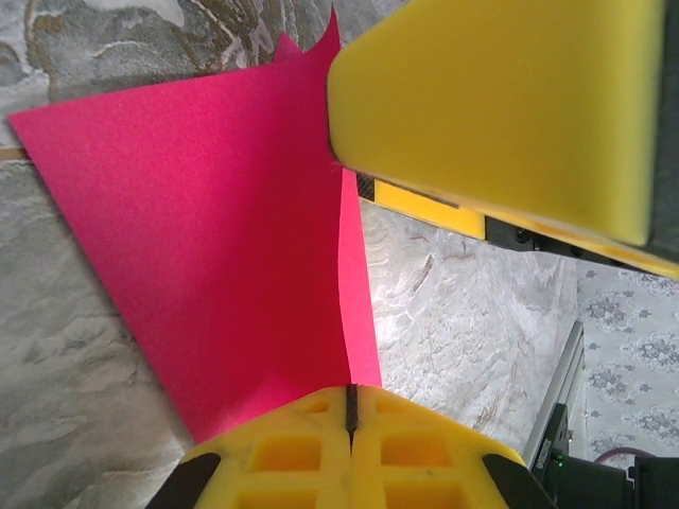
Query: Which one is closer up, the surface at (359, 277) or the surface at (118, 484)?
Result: surface at (118, 484)
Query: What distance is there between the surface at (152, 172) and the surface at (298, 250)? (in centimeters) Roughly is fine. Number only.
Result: 4
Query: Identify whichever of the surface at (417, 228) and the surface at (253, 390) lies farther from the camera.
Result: surface at (417, 228)
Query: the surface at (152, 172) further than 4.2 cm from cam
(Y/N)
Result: Y
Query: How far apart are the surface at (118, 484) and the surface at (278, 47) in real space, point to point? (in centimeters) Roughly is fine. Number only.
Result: 11
